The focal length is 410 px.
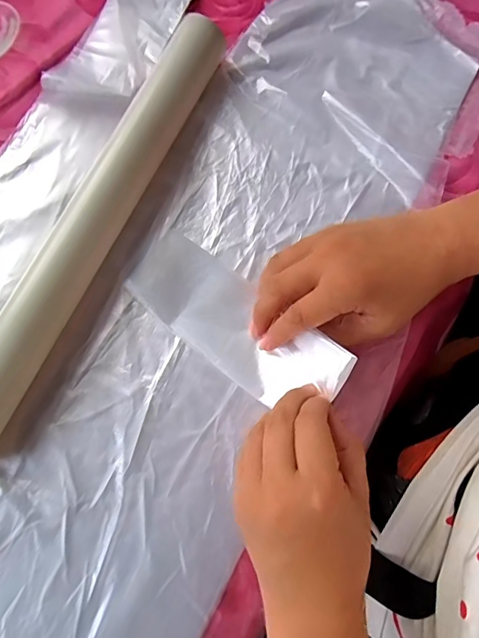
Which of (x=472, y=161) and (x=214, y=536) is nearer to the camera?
(x=214, y=536)

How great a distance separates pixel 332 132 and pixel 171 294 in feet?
0.576

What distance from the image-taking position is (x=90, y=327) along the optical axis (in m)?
0.303

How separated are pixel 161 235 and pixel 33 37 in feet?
0.714

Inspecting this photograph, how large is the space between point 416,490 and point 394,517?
25mm

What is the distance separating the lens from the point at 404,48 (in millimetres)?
332

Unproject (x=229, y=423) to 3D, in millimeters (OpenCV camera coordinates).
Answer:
(-7, 71, 286)

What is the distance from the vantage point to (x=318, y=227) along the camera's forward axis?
30.9 cm

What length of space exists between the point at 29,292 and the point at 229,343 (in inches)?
5.71

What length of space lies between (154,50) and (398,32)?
0.204 meters

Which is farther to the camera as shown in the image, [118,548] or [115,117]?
[115,117]

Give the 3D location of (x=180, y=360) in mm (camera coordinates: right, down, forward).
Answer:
(-42, 29, 295)

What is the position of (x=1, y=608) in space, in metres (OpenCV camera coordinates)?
(-0.151, 0.183, 0.271)

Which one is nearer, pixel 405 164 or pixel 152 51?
pixel 405 164

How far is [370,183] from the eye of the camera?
30.7 cm

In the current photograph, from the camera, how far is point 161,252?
0.299 metres

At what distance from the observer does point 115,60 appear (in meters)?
0.318

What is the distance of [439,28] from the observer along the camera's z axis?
32.5 centimetres

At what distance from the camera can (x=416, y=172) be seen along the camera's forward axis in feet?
0.960

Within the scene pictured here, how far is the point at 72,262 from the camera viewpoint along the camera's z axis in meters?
0.304

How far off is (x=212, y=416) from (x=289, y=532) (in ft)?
0.335
